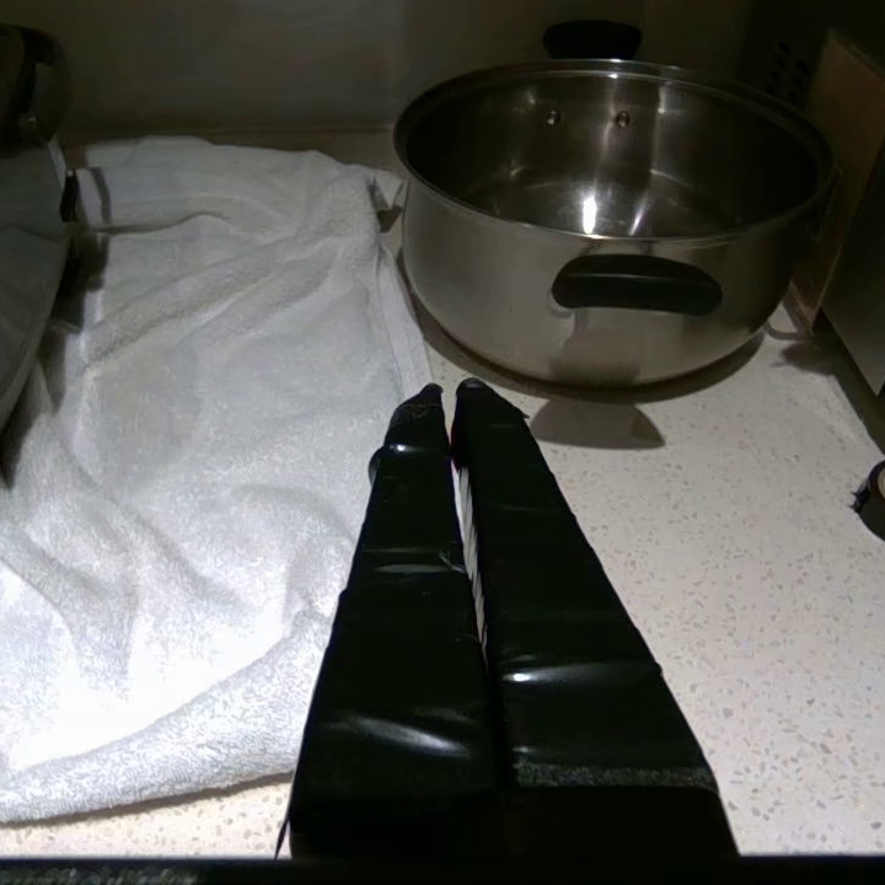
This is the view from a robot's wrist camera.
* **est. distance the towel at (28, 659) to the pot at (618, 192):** 48.1 centimetres.
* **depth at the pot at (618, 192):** 56.5 centimetres.
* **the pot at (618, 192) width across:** 22.3 centimetres.
